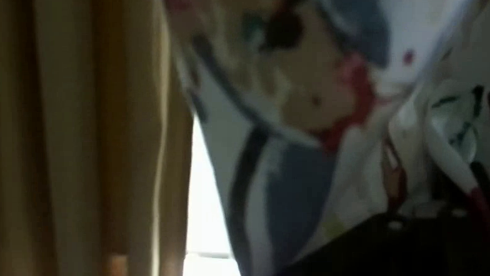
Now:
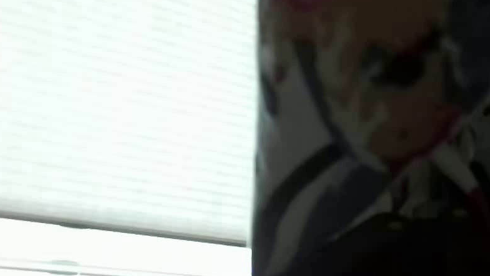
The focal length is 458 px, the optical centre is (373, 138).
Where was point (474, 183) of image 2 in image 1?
on the gripper
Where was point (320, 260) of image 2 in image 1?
on the gripper
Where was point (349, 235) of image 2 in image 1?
on the gripper
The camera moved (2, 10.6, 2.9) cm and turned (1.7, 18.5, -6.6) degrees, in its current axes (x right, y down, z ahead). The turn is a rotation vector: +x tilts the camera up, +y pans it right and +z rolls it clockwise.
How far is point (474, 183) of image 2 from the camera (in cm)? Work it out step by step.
In image 1: it moves with the camera, so can't triangulate
Estimated depth: about 14.5 cm
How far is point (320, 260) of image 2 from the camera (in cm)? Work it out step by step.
In image 1: it moves with the camera, so can't triangulate
Estimated depth: about 10.4 cm
